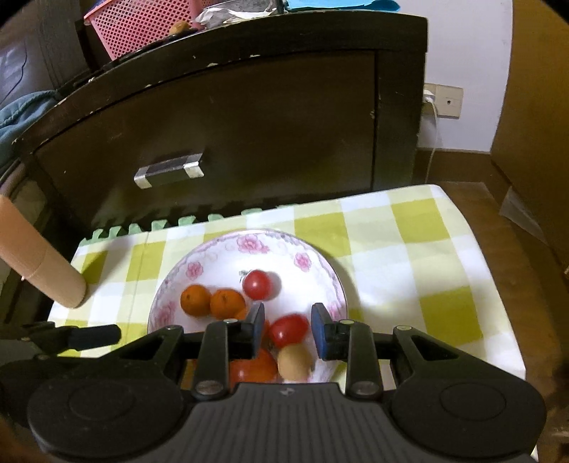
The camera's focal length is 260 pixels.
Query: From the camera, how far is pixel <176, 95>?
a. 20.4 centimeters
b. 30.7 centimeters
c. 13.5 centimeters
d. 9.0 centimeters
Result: a
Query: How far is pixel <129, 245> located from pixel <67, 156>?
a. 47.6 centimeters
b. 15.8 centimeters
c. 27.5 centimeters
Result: b
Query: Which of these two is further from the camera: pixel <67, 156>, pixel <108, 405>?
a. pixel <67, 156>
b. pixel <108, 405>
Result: a
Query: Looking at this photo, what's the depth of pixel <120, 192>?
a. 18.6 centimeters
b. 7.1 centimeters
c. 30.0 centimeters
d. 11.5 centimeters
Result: c
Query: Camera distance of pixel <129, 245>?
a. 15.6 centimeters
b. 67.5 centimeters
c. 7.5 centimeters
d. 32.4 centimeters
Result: d
